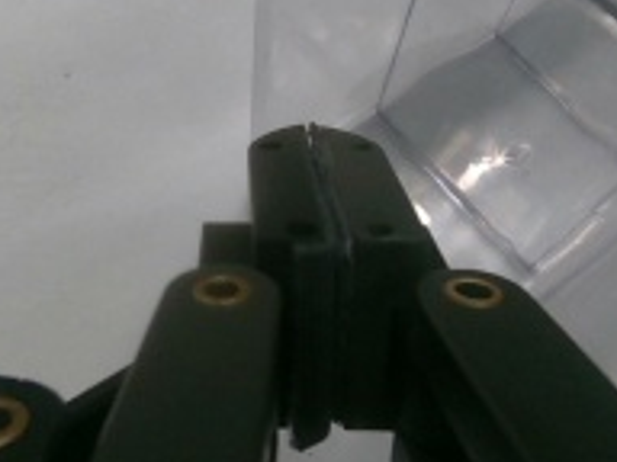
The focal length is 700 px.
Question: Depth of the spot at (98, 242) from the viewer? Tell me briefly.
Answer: It's roughly 15 centimetres from the lens.

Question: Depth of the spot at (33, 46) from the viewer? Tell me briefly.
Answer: It's roughly 17 centimetres from the lens.

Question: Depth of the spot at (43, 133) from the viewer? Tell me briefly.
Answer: It's roughly 16 centimetres from the lens.

